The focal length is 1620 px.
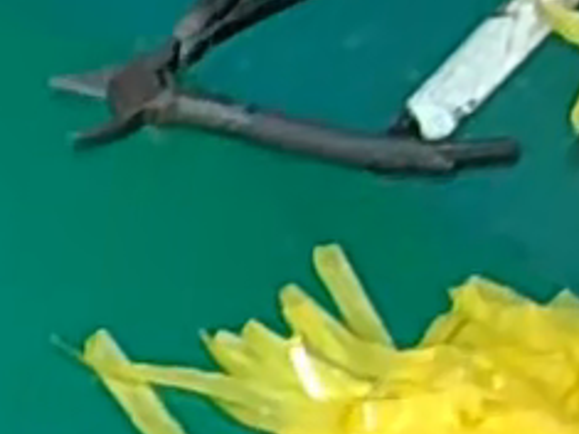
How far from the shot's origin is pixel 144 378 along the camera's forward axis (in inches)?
19.23

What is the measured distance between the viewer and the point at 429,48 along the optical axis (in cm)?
57.5

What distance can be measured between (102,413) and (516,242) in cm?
14.3

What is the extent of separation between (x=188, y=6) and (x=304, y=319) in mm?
130

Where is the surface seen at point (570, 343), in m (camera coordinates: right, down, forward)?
(0.085, 0.038, 0.498)

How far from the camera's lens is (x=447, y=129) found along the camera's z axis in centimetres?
55.2

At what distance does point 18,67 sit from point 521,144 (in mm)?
172

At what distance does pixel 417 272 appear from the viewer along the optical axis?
1.690 ft

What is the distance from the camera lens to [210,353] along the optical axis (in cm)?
49.2

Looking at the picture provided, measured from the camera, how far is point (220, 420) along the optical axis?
475mm

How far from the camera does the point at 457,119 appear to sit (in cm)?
55.4

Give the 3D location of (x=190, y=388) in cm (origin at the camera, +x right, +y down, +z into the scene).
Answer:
(-3.0, 5.1, 48.5)

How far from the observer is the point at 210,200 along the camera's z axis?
1.729ft

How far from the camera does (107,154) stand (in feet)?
1.76

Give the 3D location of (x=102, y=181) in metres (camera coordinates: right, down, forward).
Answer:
(-0.061, -0.012, 0.530)

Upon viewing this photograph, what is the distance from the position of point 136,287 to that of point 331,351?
0.211 ft
